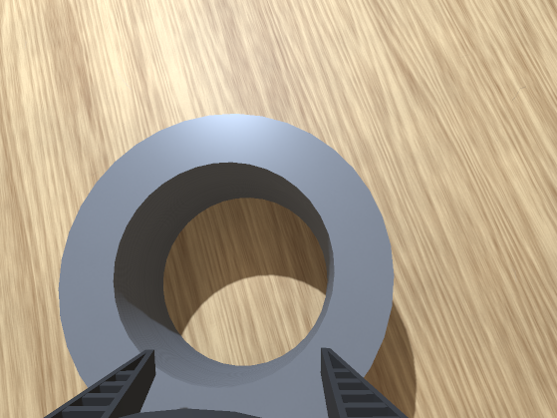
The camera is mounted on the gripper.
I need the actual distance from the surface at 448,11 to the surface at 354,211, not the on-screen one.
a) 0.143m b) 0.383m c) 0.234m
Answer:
a
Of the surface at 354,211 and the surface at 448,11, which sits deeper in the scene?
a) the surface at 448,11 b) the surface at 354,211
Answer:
a
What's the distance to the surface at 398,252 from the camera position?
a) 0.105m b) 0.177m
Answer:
b
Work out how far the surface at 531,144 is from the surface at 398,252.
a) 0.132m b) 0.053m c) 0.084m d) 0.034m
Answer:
c
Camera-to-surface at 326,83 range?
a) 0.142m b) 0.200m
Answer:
b
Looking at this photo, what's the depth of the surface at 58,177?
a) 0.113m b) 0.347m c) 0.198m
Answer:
c
